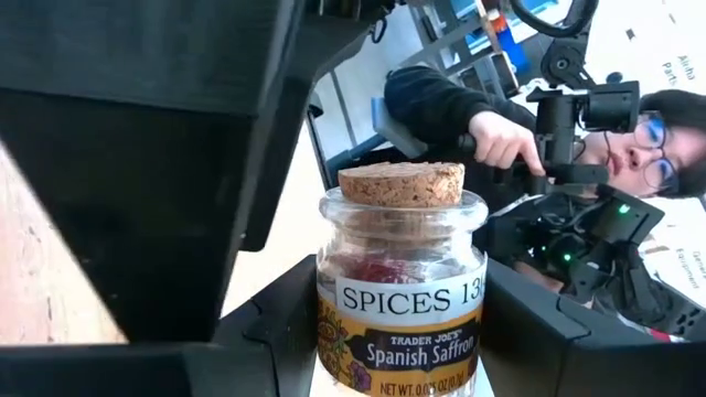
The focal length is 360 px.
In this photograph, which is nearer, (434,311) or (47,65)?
(47,65)

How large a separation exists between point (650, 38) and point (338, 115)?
5.771 feet

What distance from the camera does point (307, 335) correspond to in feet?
0.26

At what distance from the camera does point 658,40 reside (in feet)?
6.09

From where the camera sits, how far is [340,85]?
8.168 feet

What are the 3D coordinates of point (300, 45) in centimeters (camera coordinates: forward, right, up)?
(10.4, -1.6, 4.6)

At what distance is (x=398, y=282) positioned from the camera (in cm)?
7.1

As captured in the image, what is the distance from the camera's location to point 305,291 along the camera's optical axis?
80 millimetres

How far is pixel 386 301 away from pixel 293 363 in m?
0.02

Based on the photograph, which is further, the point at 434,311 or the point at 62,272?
the point at 62,272

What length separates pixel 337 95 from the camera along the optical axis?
239.5 cm

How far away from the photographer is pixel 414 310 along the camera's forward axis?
0.235ft

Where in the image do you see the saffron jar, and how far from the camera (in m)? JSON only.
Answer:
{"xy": [399, 289], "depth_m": 0.071}

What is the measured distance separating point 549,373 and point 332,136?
84.03 inches

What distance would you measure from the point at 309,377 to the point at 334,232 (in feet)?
0.12

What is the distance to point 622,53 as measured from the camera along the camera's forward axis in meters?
1.95

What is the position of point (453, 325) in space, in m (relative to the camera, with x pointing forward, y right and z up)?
(0.075, 0.021, -0.026)

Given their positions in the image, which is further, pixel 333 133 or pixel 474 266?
pixel 333 133
